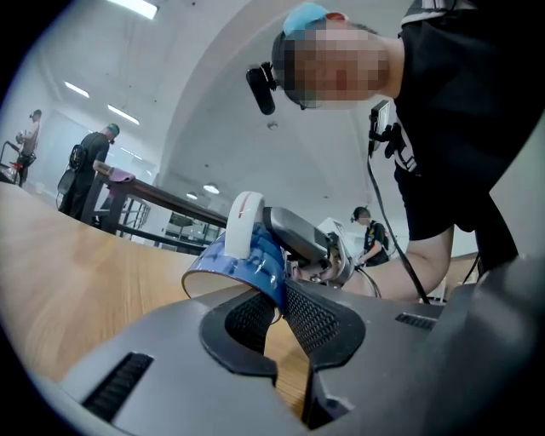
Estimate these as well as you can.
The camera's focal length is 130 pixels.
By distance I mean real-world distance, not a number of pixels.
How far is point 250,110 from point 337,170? 2.68 metres
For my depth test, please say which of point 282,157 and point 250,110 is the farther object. point 282,157
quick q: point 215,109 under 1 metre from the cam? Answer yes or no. no
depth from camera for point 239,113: 2.16 metres
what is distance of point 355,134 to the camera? 2.20 metres
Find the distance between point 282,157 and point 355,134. 1.86 metres
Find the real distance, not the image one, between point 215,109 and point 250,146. 1.19 metres
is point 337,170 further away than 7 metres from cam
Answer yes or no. no
